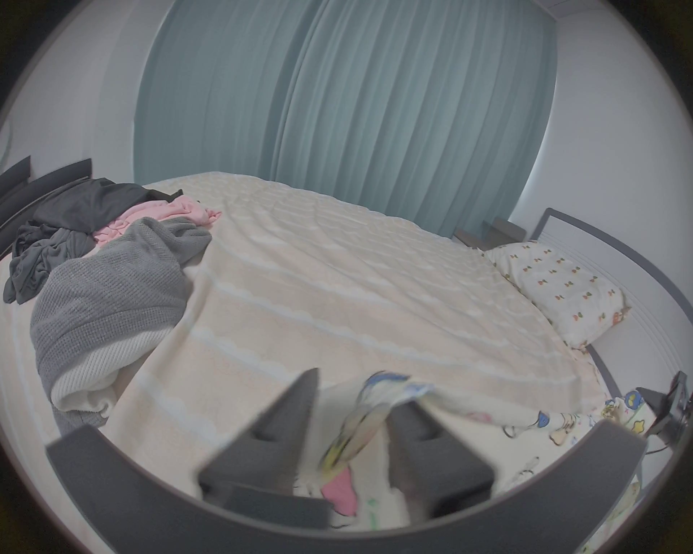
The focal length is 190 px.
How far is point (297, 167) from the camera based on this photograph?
1064 mm

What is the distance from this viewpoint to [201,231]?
265mm

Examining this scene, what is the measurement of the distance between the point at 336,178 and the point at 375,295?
1036mm

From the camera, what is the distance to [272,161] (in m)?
1.03

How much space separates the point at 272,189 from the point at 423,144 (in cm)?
91.7

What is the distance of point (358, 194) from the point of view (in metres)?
1.14

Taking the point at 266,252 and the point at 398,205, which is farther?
the point at 398,205

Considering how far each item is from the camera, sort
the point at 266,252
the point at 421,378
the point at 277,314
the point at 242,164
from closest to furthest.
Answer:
the point at 421,378
the point at 277,314
the point at 266,252
the point at 242,164

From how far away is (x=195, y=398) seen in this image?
110 millimetres

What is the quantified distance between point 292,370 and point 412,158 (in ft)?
4.09

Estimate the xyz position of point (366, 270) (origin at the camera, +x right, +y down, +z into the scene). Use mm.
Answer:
(41, -12, 362)

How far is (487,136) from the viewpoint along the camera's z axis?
33.07 inches

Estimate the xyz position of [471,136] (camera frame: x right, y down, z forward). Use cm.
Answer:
(79.7, -87.7, 85.5)

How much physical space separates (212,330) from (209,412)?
87 millimetres

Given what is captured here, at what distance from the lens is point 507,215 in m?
1.08

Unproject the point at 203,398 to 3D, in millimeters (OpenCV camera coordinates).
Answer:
(-117, 100, 113)

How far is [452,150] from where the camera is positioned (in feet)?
3.06

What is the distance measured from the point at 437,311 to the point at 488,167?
4.339ft

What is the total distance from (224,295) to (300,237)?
0.23m

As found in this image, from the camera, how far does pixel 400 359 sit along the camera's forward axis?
0.670ft

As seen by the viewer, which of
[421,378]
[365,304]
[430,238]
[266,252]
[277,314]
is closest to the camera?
[421,378]

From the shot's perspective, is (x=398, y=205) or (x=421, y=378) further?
(x=398, y=205)

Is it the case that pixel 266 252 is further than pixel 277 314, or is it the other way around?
pixel 266 252
